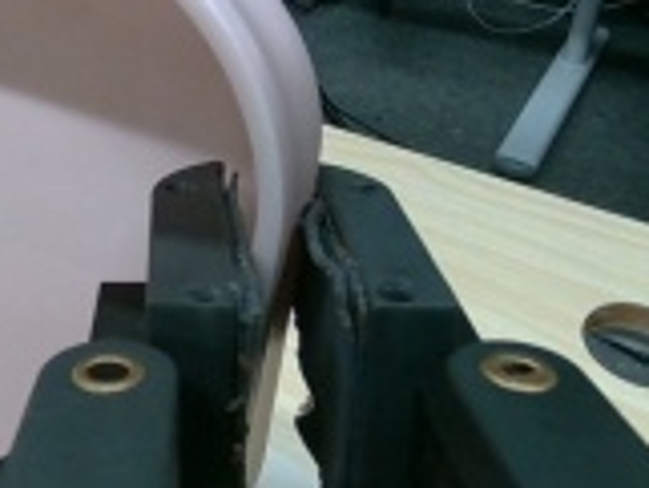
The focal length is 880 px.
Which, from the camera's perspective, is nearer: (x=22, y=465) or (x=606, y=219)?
(x=22, y=465)

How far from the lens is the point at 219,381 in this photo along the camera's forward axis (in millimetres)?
77

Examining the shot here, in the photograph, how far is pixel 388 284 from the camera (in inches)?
3.21

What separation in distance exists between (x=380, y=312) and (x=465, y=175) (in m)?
0.44

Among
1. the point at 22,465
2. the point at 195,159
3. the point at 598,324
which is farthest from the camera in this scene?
the point at 598,324

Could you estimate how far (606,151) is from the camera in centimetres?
159.8

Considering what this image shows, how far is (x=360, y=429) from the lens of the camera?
0.261 feet

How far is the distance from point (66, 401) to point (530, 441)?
1.33 inches

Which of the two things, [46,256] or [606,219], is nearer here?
[46,256]

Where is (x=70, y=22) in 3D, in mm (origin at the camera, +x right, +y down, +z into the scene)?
(-35, -31, 115)

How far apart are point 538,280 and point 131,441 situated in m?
0.41

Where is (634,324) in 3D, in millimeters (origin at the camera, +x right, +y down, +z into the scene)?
(142, 37, 441)

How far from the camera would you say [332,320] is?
83mm

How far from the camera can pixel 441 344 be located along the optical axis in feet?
0.26

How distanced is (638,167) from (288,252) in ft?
5.16

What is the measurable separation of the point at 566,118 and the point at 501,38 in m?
0.30

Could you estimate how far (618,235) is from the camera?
1.564 ft

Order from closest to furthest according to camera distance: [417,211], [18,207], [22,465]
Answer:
[22,465], [18,207], [417,211]

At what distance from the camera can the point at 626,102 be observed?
1.71m

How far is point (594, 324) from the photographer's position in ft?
1.43

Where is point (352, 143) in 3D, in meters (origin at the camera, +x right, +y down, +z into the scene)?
(0.015, -0.060, 0.524)

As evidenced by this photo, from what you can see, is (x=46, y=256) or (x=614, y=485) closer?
(x=614, y=485)
